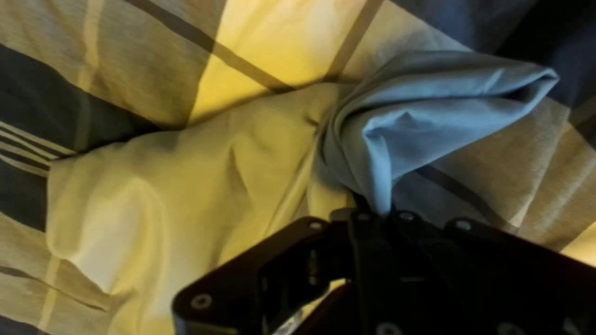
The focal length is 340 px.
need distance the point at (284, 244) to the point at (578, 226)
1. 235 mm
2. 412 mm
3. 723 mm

1.

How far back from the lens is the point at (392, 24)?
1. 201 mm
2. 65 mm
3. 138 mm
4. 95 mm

1.

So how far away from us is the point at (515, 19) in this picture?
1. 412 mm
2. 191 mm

2.

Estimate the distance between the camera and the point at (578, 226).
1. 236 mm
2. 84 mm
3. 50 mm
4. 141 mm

1.

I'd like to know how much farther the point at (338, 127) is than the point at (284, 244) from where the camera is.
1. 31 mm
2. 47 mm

2.

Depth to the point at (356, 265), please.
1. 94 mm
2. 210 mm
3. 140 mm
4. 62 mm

1.

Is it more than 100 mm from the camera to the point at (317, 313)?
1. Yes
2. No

2.

